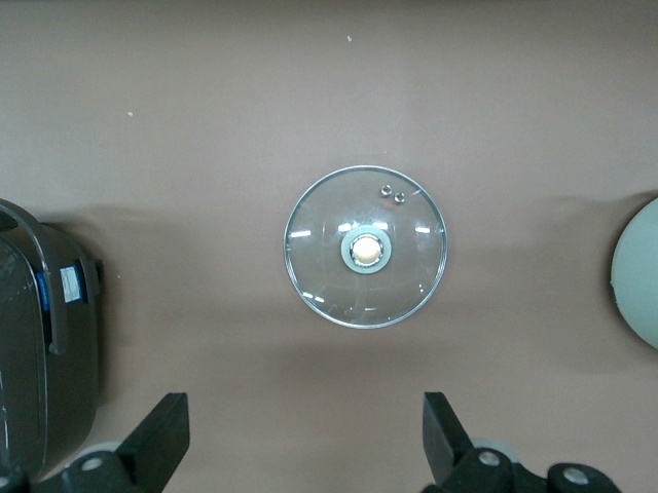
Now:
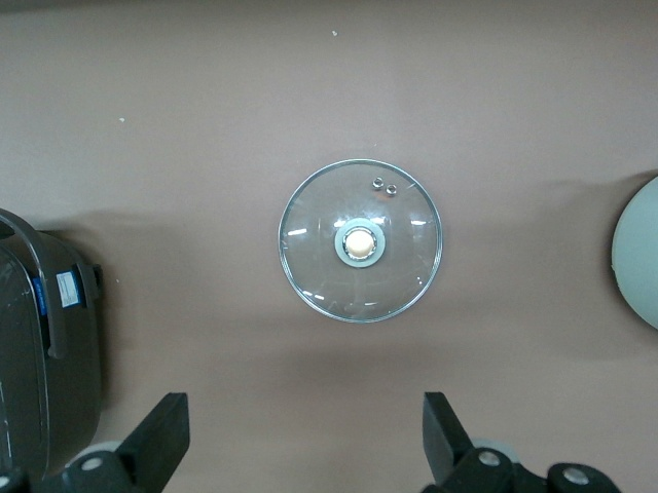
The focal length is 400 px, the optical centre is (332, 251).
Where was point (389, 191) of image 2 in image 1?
[397, 199]
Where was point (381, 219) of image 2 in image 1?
[387, 225]
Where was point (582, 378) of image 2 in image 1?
[577, 390]
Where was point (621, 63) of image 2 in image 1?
[629, 83]
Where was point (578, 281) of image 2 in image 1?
[577, 296]
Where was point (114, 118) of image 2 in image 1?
[122, 112]
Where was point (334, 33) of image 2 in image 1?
[349, 38]
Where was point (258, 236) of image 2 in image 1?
[263, 238]
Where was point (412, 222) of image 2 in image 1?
[417, 230]
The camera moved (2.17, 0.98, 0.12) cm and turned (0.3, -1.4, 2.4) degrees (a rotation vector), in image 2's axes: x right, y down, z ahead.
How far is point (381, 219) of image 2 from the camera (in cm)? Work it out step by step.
Match in image 1: (387, 225)
Lens distortion: small
Corrected for the turn = (387, 225) rotated by (-0.3, 1.4, -2.4) degrees = (396, 225)
Disparity in x = 396 - 381 = 15 px
Pixels from centre = 396 - 332 = 64 px
Depth = (focal length · move right - pixels from centre · move ahead) / disparity = (400 · 2.17 - 64 · 0.12) / 15 = (868 - 7.68) / 15 = 860.32 / 15 = 57.4 cm
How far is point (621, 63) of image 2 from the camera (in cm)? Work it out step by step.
Match in image 1: (629, 83)
Lens distortion: small
Corrected for the turn = (629, 83) rotated by (-0.3, 1.4, -2.4) degrees = (636, 70)
Disparity in x = 636 - 621 = 15 px
Pixels from centre = 636 - 332 = 304 px
Depth = (focal length · move right - pixels from centre · move ahead) / disparity = (400 · 2.17 - 304 · 0.12) / 15 = (868 - 36.48) / 15 = 831.52 / 15 = 55.4 cm
